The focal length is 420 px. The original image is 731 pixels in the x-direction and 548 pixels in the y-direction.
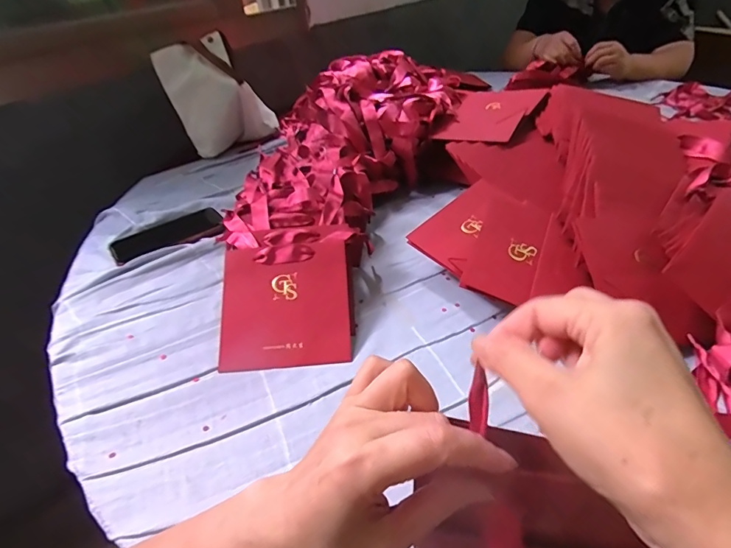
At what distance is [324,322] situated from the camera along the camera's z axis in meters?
0.452

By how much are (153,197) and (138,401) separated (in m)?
0.454

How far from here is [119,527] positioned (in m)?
0.328

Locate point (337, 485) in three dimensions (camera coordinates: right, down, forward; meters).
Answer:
(-0.012, 0.093, 0.186)

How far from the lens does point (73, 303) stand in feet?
1.789

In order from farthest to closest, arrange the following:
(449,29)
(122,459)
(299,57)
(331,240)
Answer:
(449,29), (299,57), (331,240), (122,459)

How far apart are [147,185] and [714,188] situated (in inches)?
33.98

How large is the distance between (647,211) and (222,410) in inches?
19.24

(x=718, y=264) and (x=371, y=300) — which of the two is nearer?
(x=718, y=264)

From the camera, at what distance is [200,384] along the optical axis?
0.433 m

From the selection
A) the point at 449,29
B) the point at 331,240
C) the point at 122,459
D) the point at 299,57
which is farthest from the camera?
the point at 449,29

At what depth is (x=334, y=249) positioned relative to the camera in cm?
49.0

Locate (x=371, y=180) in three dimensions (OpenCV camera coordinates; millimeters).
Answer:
(10, -150, 678)

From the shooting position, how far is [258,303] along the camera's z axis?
46.9 cm

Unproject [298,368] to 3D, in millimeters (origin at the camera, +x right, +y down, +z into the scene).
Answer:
(-69, 98, 439)

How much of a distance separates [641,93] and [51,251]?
146.9cm

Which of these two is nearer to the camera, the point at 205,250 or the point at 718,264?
the point at 718,264

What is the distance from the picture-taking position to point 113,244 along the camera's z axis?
633 millimetres

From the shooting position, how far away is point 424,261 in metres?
0.558

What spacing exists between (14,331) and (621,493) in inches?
53.58

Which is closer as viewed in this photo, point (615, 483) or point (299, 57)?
point (615, 483)

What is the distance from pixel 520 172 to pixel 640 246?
0.586 ft

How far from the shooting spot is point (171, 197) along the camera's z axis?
75.8 centimetres
